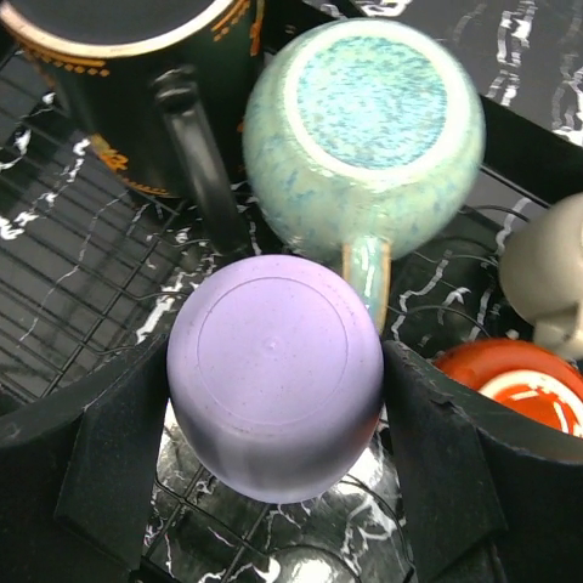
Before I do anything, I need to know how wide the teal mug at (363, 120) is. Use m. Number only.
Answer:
0.098
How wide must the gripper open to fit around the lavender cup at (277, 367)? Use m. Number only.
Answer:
0.055
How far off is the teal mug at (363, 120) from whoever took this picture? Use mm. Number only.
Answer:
181
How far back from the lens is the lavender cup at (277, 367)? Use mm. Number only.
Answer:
115
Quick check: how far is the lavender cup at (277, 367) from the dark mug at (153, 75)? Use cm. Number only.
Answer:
11.7
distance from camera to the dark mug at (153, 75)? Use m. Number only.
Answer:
0.167
